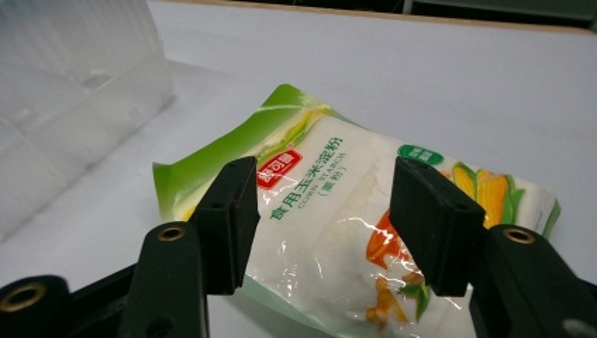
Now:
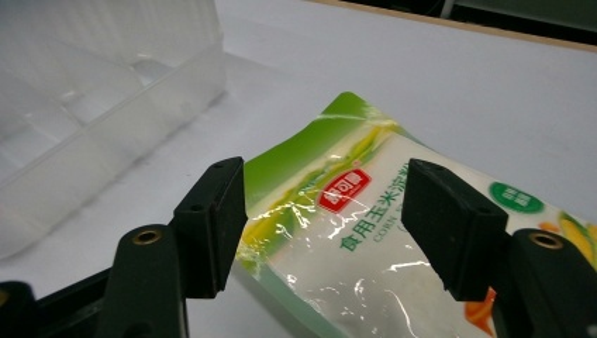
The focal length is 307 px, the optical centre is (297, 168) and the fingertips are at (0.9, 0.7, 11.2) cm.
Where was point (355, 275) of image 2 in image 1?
[280, 239]
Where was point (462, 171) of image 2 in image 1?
[378, 139]
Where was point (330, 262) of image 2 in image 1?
[261, 232]
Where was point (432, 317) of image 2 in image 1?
[341, 263]
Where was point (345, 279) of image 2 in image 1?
[272, 244]
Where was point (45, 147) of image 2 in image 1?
out of view
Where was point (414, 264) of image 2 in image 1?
[329, 222]
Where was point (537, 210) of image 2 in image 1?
[436, 163]
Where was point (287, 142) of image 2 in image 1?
[229, 135]
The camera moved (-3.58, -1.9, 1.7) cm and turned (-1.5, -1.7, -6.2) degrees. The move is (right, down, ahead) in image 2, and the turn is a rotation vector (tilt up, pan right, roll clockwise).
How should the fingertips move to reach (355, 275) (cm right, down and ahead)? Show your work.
Match in image 1: (280, 239)
Lens distortion: small
Without the rotation = (280, 239) rotated by (1.5, 1.7, 6.2) degrees = (282, 229)
Shift in x = 282 - 355 = -73 px
Pixels from centre = 282 - 297 = -15 px
Depth = (focal length * move right - pixels from centre * move ahead) / shift = (307 * (-3.58) - (-15) * 1.7) / (-73) = (-1099.06 - (-25.5)) / (-73) = -1073.56 / (-73) = 14.7 cm
Right of the camera = (x - centre x) * depth / focal length = (355 - 297) * 14.7 / 307 = 2.8 cm
Down from the camera = (y - centre y) * depth / focal length = (275 - 168) * 14.7 / 307 = 5.1 cm
Offset = (right, down, depth) - fingertips = (2.8, 5.1, 14.7) - (0.9, 0.7, 11.2) = (1.9, 4.4, 3.5) cm
Would closing now pinch that exact spot? no
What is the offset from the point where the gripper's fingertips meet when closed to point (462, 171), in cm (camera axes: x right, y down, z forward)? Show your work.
Match in image 1: (378, 139)
Lens distortion: small
Without the rotation = (378, 139) rotated by (1.5, 1.7, 6.2) degrees = (391, 140)
Shift in x = 391 - 462 = -71 px
Pixels from centre = 391 - 297 = 94 px
Depth = (focal length * move right - pixels from centre * move ahead) / shift = (307 * (-3.58) - 94 * 1.7) / (-71) = (-1099.06 - 159.8) / (-71) = -1258.86 / (-71) = 17.7 cm
Right of the camera = (x - centre x) * depth / focal length = (462 - 297) * 17.7 / 307 = 9.5 cm
Down from the camera = (y - centre y) * depth / focal length = (171 - 168) * 17.7 / 307 = 0.2 cm
Offset = (right, down, depth) - fingertips = (9.5, 0.2, 17.7) - (0.9, 0.7, 11.2) = (8.6, -0.5, 6.5) cm
Would closing now pinch that exact spot? no
